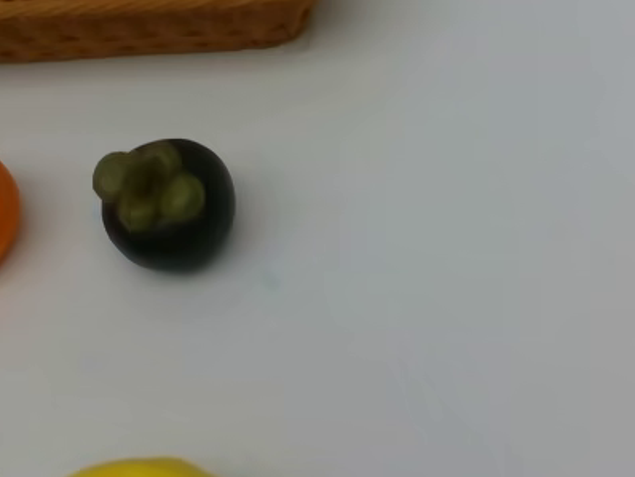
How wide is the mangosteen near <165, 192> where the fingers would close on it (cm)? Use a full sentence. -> For the mangosteen near <165, 192>, the width is 6.0cm.
